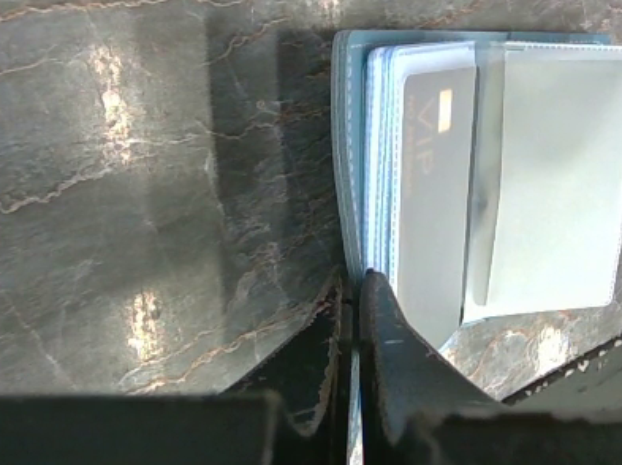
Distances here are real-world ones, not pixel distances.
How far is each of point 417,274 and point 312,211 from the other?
0.115ft

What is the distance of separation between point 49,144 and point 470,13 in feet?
0.43

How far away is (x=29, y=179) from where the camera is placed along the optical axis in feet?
0.44

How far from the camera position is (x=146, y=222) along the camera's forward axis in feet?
0.50

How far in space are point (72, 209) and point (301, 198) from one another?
6.0 cm

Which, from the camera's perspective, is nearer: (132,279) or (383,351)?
(383,351)

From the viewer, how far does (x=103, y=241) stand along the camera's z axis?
0.15 metres

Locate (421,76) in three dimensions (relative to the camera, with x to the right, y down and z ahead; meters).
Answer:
(0.026, -0.037, 0.144)

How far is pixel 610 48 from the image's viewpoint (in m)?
0.19

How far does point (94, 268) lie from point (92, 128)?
0.105ft

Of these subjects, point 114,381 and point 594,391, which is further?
point 594,391

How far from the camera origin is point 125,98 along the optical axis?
14.1 centimetres

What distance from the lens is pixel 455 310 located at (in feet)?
0.64

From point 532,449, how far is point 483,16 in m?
0.19

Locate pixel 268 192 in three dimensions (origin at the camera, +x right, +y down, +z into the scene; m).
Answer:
(-0.011, -0.011, 0.168)

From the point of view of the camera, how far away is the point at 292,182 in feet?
0.56

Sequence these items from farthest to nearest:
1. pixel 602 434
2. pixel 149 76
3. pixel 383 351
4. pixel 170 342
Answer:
pixel 170 342 → pixel 149 76 → pixel 383 351 → pixel 602 434

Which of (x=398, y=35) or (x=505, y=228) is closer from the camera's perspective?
(x=398, y=35)

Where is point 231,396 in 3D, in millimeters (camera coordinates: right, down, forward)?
(-4, 9, 35)

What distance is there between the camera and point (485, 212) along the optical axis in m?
0.19

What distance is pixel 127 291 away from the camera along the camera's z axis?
154mm

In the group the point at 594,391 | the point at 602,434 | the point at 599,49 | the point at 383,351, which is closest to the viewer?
the point at 602,434
